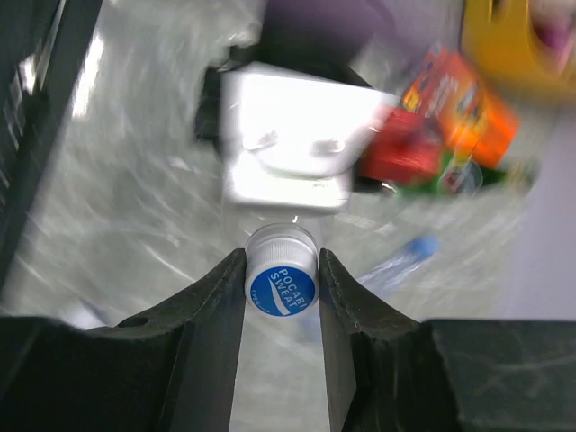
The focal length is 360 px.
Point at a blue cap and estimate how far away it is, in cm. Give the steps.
Pixel: (425, 245)
Edge pixels: (415, 254), (433, 236)
Span in the image = sqrt((433 - 415)**2 + (254 - 236)**2) = 25 px
Real span ~ 3.9 cm
Distance = focal length * real span / span in the image = 360 * 3.9 / 25 = 56.2 cm
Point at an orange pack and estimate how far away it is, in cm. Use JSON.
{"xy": [479, 126], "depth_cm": 50.8}
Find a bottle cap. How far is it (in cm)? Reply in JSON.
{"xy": [281, 287], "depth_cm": 13.2}
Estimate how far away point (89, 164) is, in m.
0.371
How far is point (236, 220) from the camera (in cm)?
42.7
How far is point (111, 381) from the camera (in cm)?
4.8
